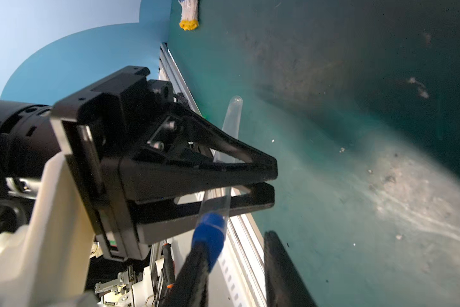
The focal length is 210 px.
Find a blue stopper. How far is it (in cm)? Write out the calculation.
Location: (210, 228)
Edges: (192, 237), (223, 245)
Size in the image = sqrt((223 - 192)^2 + (245 - 237)^2) = 32 px
Actual size ≈ 1.3 cm
Distance = focal length * actual size / size in the image = 210 * 1.3 / 32 = 8.5 cm
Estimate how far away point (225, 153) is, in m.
0.136
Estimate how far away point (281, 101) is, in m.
0.201
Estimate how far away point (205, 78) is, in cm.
34.4
